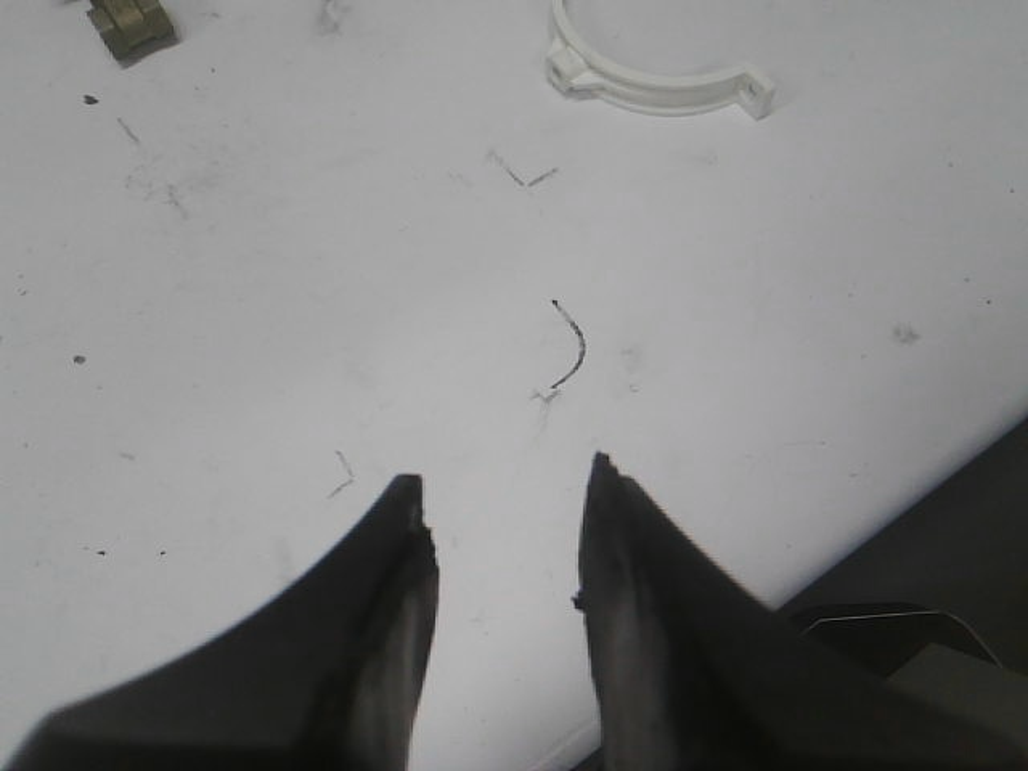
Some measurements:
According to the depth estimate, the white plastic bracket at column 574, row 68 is 38.1 cm from the camera.
